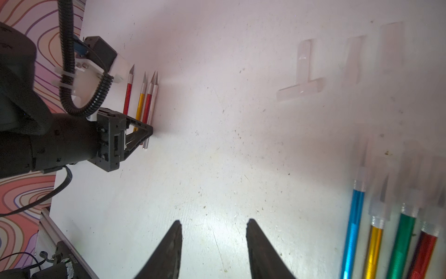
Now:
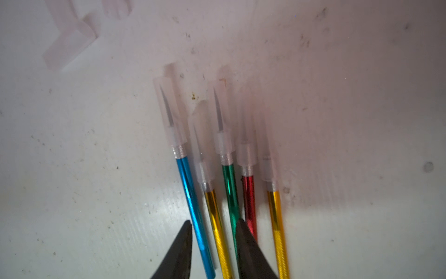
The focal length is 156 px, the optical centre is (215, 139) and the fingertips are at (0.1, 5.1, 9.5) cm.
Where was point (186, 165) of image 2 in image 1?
[361, 197]
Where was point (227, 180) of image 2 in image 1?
[402, 228]
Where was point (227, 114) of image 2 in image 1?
[425, 178]
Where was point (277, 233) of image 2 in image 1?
out of view
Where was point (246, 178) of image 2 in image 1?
[426, 236]
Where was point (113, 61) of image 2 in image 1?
[324, 109]
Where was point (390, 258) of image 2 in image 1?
out of view
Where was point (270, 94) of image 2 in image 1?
out of view
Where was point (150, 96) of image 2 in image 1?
[346, 139]
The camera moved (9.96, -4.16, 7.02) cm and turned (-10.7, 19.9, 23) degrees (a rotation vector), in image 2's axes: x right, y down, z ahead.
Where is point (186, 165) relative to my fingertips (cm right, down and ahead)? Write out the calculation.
In image 1: (361, 197)
Lens distortion: small
Corrected for the turn = (361, 197) rotated by (10.7, -19.9, -23) degrees = (284, 120)
Disparity in x = 284 - 186 = 98 px
Pixels from centre = 284 - 215 = 69 px
Depth = (focal length * move right - pixels from centre * move ahead) / disparity = (156 * 9.96 - 69 * 7.02) / 98 = (1553.76 - 484.38) / 98 = 1069.38 / 98 = 10.9 cm
Right of the camera = (x - centre x) * depth / focal length = (186 - 215) * 10.9 / 156 = -2.0 cm
Down from the camera = (y - centre y) * depth / focal length = (165 - 139) * 10.9 / 156 = 1.8 cm
From the fingertips = (right, down, depth) - fingertips = (-2.0, 1.8, 10.9) - (0.1, 5.1, 9.5) = (-2.1, -3.3, 1.4) cm
Between the fingers? no
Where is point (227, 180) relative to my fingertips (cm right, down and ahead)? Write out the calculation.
In image 1: (402, 228)
Lens distortion: small
Corrected for the turn = (402, 228) rotated by (10.7, -19.9, -23) degrees = (311, 129)
Disparity in x = 311 - 227 = 84 px
Pixels from centre = 311 - 215 = 96 px
Depth = (focal length * move right - pixels from centre * move ahead) / disparity = (156 * 9.96 - 96 * 7.02) / 84 = (1553.76 - 673.92) / 84 = 879.84 / 84 = 10.5 cm
Right of the camera = (x - centre x) * depth / focal length = (227 - 215) * 10.5 / 156 = 0.8 cm
Down from the camera = (y - centre y) * depth / focal length = (180 - 139) * 10.5 / 156 = 2.8 cm
From the fingertips = (right, down, depth) - fingertips = (0.8, 2.8, 10.5) - (0.1, 5.1, 9.5) = (0.7, -2.3, 1.0) cm
Between the fingers? no
